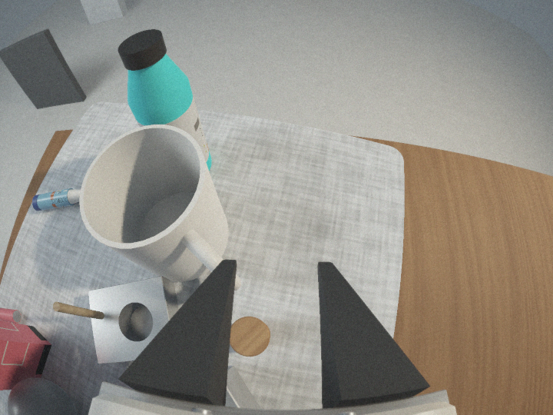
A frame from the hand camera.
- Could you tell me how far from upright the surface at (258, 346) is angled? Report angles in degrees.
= 90
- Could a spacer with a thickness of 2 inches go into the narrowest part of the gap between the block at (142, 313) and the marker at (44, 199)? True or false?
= true
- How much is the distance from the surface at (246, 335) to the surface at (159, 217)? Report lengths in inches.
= 6
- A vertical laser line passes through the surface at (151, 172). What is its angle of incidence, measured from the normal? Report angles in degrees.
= 90
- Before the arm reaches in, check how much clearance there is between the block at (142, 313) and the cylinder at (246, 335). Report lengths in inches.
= 2
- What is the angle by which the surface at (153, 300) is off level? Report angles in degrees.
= 0
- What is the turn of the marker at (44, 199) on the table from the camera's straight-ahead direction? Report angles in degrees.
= 81
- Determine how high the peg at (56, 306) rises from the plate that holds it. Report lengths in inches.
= 2
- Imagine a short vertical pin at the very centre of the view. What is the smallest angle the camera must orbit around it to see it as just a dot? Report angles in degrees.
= 25
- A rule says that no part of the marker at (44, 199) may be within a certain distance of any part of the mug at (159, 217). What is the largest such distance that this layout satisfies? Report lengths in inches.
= 2
